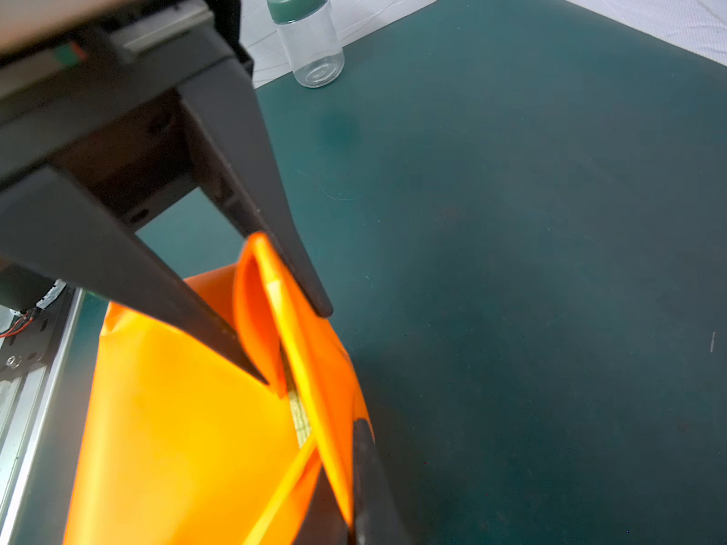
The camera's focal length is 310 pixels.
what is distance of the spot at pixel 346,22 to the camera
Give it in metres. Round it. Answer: 0.52m.
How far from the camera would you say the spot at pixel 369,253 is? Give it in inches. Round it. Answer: 11in.
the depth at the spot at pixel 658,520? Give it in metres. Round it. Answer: 0.17m.
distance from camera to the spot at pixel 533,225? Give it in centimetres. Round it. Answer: 27cm.
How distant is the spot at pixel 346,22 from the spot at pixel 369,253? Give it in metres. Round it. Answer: 0.46m.
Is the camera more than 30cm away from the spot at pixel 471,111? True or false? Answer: True.
